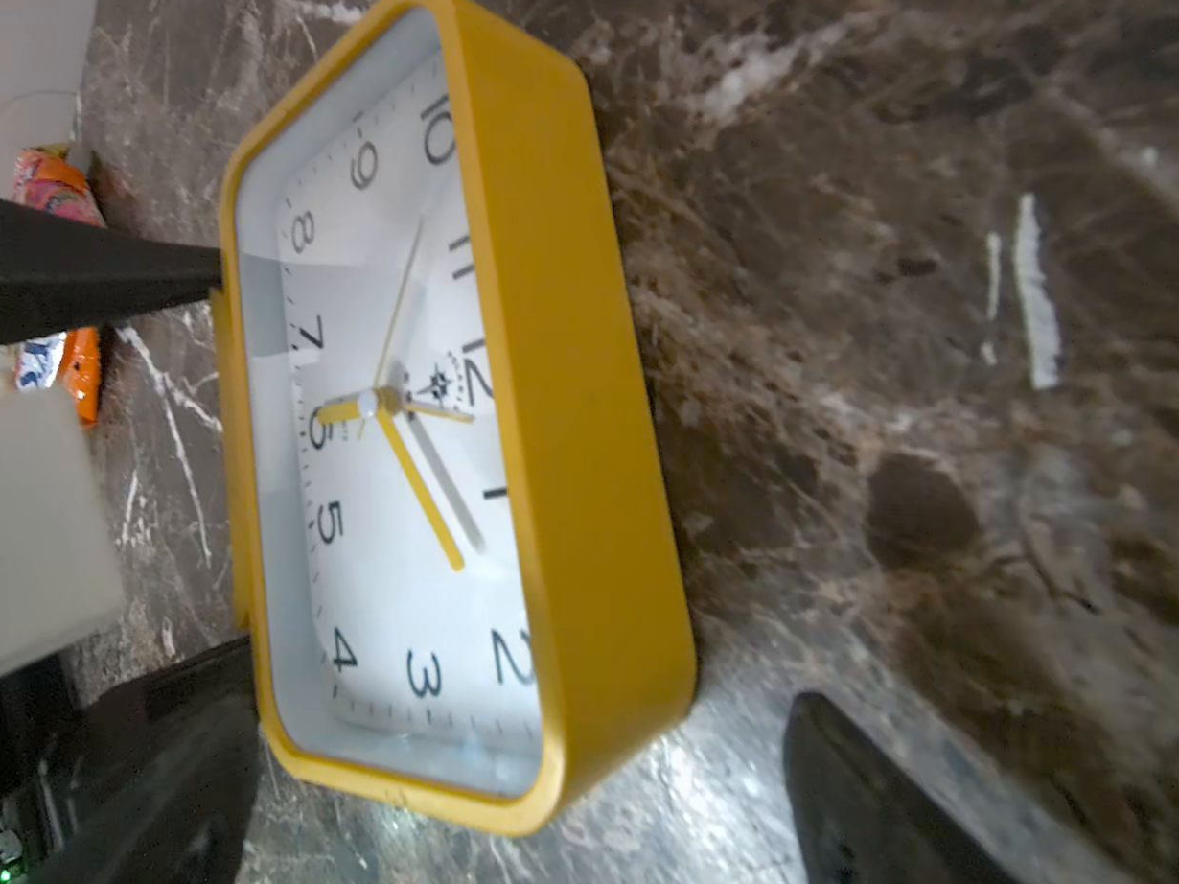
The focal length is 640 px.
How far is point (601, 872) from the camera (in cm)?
13.9
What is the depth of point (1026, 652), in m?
0.093
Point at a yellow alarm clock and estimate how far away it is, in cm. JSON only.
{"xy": [458, 568], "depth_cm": 12.8}
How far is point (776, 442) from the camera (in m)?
0.117
